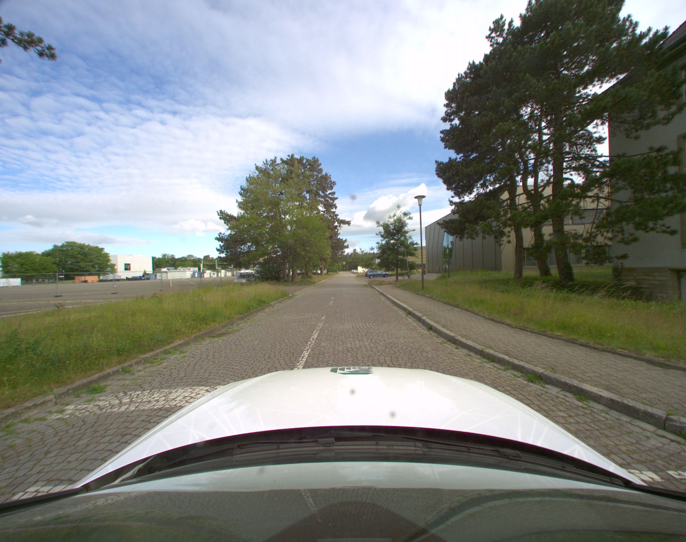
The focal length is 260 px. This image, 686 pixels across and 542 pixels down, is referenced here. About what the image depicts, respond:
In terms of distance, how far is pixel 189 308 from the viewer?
27.5 ft

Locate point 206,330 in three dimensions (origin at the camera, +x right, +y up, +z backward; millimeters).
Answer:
(-3961, -1700, -7218)

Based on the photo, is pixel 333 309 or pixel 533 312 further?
pixel 333 309

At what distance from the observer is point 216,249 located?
36.1 m

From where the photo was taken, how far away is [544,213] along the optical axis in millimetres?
12108

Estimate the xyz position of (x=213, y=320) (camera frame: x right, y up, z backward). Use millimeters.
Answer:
(-4178, -1569, -8013)

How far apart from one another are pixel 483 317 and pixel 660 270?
49.3ft

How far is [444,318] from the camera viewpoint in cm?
737

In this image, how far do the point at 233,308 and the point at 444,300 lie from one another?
27.1ft

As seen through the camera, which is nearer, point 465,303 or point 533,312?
point 533,312

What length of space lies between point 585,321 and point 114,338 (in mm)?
9603

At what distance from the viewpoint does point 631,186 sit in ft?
39.2

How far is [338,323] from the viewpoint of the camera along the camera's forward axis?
750 cm

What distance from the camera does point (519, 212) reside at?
1248 centimetres

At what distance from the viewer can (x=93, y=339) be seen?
4.77m

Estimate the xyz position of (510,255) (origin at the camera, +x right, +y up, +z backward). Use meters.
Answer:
(18.03, 1.54, -28.36)

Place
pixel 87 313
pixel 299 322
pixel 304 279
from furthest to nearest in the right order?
1. pixel 304 279
2. pixel 87 313
3. pixel 299 322

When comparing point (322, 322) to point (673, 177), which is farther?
point (673, 177)

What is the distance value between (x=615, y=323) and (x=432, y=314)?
398cm

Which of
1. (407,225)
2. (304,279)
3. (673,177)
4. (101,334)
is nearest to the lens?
(101,334)

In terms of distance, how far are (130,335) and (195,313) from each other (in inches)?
89.6

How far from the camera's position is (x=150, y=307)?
968 cm

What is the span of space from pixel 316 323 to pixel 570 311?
607 cm
